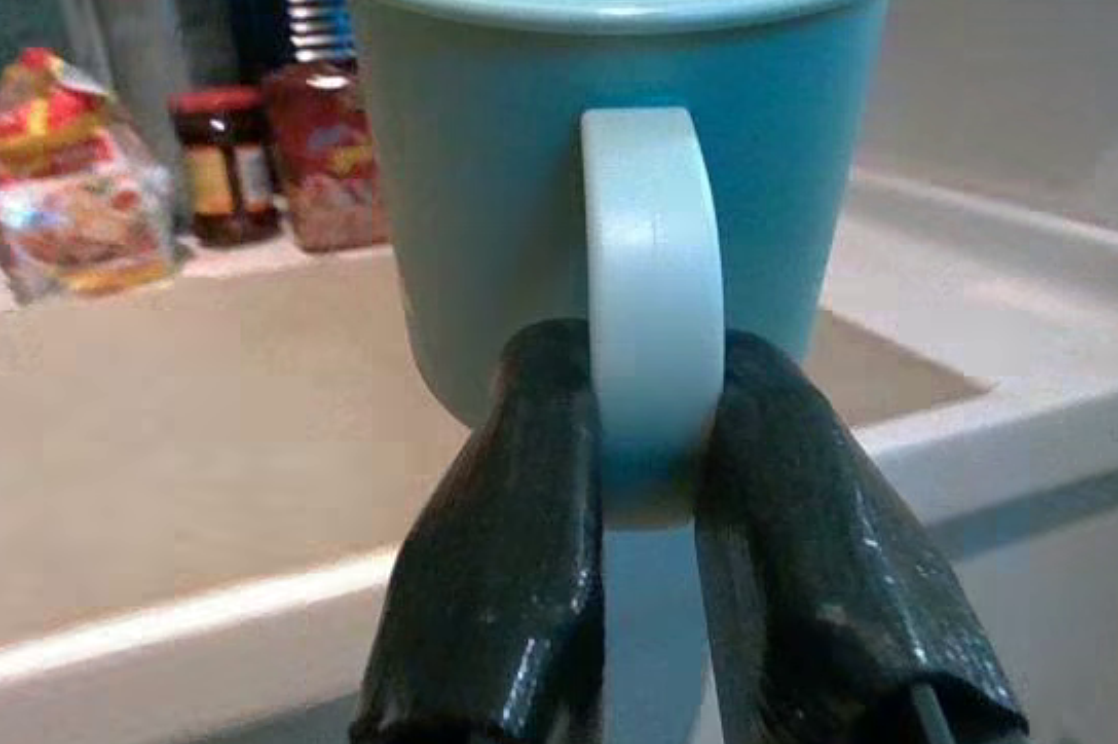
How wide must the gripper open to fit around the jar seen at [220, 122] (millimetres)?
Around 52 millimetres.
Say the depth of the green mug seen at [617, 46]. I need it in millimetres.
Around 93 millimetres.
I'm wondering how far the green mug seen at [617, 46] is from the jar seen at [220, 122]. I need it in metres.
Around 0.532 metres.
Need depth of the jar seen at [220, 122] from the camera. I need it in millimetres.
Around 560 millimetres.
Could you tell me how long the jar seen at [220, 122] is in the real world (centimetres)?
Around 10.5 centimetres.
